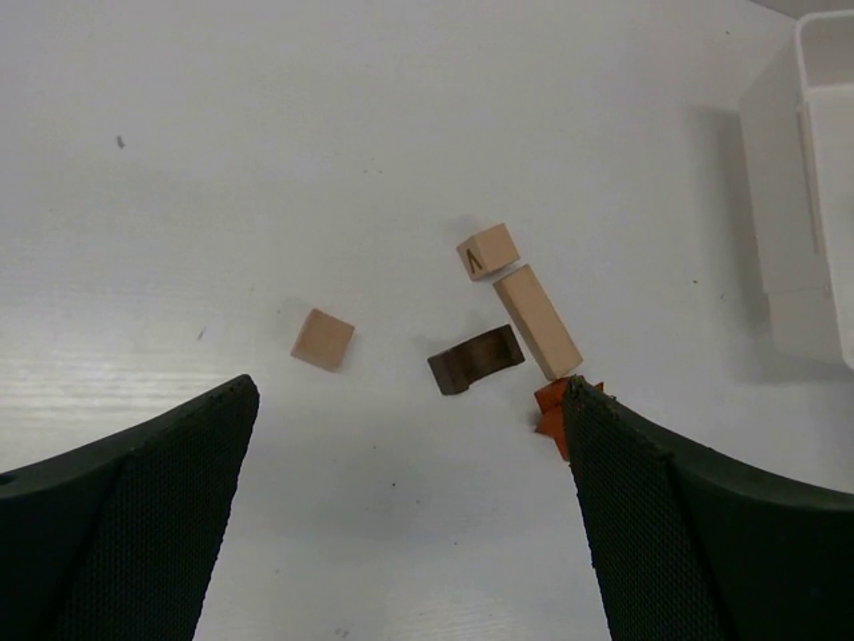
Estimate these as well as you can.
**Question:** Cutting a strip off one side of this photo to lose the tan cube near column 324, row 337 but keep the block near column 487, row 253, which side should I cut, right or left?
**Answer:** Left

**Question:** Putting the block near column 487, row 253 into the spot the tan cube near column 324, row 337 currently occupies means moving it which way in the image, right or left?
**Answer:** Left

